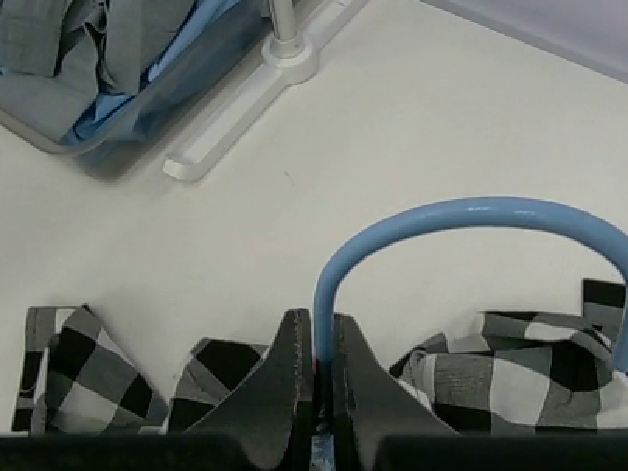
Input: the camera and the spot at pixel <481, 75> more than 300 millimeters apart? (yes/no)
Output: Yes.
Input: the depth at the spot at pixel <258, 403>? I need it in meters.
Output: 0.090 meters.
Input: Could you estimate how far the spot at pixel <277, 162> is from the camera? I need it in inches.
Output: 23.6 inches.
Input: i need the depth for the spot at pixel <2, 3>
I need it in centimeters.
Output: 57.5 centimeters.
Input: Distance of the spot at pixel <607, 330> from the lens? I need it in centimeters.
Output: 46.9 centimeters.
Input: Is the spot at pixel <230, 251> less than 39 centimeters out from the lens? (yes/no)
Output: No.
